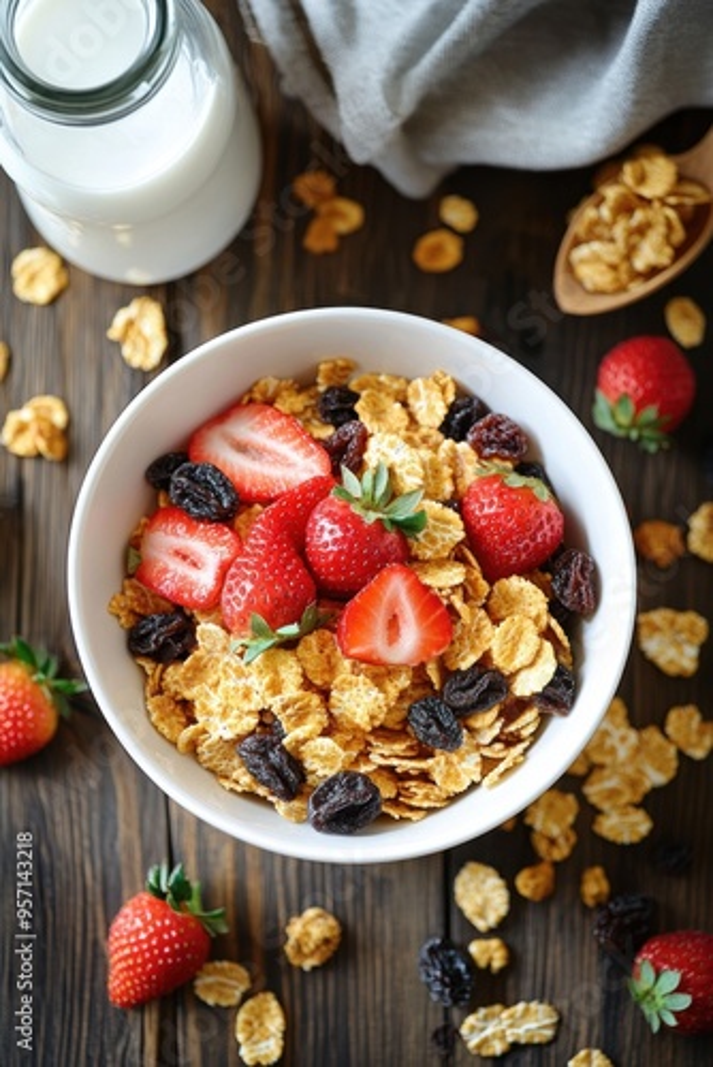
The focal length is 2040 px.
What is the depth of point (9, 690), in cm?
60.6
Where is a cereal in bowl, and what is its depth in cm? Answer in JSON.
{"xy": [353, 598], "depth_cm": 54.7}
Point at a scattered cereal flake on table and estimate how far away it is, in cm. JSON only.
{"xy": [141, 333], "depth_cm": 62.7}
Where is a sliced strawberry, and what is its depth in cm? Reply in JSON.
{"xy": [259, 451], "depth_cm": 57.0}
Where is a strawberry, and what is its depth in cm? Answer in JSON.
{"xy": [159, 937], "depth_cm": 59.6}
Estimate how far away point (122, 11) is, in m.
0.57
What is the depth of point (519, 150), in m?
0.62
